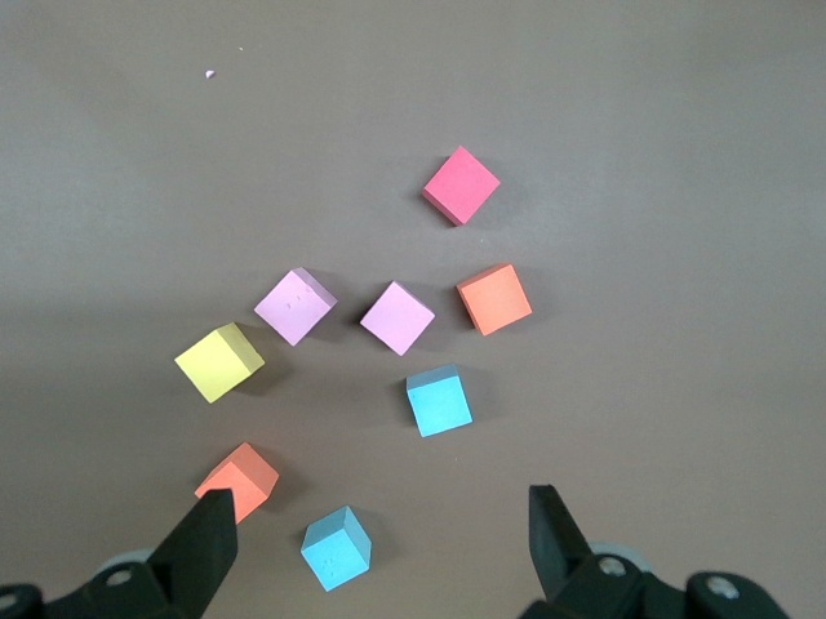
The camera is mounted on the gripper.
If this photo were rotated a quarter turn clockwise, which part would the yellow cube at pixel column 222, row 360 end up in, top or bottom?
=> top
If only the purple block at pixel column 300, row 302 can be moved, which way, right or left, should it go in the camera image to line up with the gripper?
=> right
From the camera's view, which side of the yellow cube at pixel column 222, row 360 faces away from the pink block at pixel column 462, row 183, right or left, so a sideways reach there won't hit the pink block at pixel column 462, row 183?
=> left
Suppose the pink block at pixel column 462, row 183 is centered in the frame; which way should the camera turn to center the purple block at pixel column 300, row 302 instead, right or left?
=> left
